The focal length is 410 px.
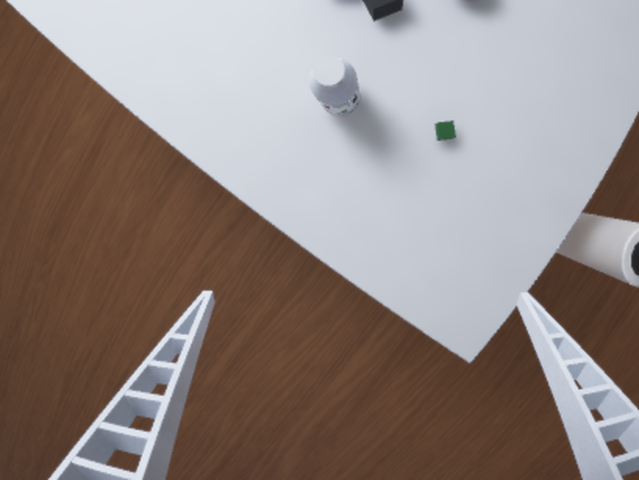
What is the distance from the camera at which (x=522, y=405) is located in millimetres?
1389

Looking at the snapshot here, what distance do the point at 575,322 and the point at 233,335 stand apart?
1.29 metres

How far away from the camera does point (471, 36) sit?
45.4 centimetres

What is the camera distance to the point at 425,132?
18.98 inches

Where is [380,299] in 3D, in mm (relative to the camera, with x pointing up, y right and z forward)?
(-77, 78, 522)

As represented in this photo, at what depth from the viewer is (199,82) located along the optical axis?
1.676 ft

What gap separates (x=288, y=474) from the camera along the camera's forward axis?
61.71 inches

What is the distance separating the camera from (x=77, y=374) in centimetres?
165.0

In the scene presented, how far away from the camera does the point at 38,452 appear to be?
5.975ft

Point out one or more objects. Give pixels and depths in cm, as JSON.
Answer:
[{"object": "block", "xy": [446, 130], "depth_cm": 45.9}, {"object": "bottle", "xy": [335, 85], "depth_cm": 36.7}]

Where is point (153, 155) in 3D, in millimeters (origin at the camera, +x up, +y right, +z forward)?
(302, -626, 1429)

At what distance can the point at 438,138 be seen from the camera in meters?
0.47

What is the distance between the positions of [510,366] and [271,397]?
2.988 ft

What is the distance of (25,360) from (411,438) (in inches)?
74.50
